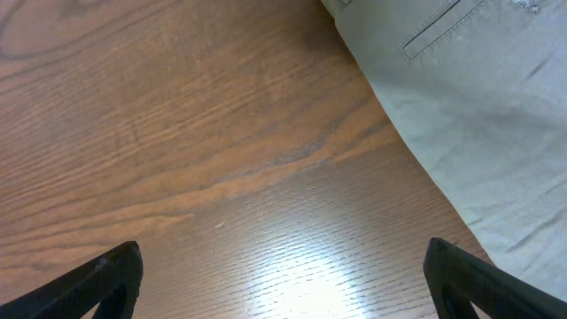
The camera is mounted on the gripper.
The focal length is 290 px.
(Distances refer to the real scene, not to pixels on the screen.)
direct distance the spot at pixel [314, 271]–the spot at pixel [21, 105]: 13.8 inches
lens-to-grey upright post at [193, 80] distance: can't see any grey upright post
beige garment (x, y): [483, 151]
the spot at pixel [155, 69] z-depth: 10.8 inches
